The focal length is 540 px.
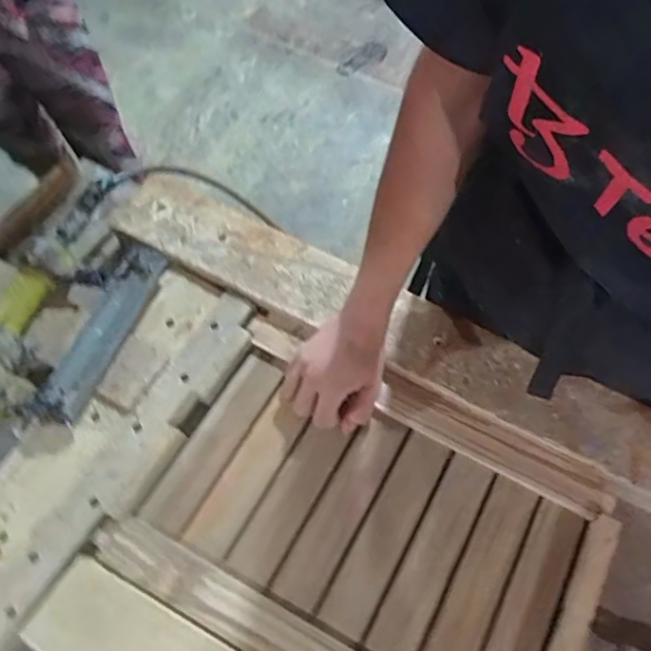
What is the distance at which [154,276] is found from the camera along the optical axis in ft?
2.16

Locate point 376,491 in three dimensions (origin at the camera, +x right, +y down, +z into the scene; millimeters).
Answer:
(57, 177, 574)

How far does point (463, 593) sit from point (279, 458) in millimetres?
231

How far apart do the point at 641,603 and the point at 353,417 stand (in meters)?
0.35

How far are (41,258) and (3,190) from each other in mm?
1656

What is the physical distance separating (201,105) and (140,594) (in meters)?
1.74

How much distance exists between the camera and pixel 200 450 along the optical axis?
23.66 inches

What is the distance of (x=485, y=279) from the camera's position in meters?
0.48

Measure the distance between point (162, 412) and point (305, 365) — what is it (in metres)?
0.17

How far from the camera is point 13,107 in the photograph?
1.11 metres

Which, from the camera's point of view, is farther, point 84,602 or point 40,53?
point 40,53

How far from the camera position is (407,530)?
1.814ft

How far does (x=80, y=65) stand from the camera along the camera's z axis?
107.8 cm

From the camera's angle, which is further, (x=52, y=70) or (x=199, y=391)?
(x=52, y=70)

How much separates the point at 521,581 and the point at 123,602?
0.38 m

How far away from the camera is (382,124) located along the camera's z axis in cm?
187.1

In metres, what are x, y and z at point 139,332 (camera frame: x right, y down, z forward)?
(-0.208, 0.008, 0.656)

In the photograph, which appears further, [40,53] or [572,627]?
[40,53]

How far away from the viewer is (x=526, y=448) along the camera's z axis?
56.8 centimetres

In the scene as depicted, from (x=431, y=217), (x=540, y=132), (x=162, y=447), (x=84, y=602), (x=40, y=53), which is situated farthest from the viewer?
(x=40, y=53)

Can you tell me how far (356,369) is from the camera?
56.2 centimetres

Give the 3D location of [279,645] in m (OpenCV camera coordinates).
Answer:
(-0.039, 0.292, 0.503)

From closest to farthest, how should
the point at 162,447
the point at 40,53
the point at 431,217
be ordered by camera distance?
the point at 431,217 < the point at 162,447 < the point at 40,53
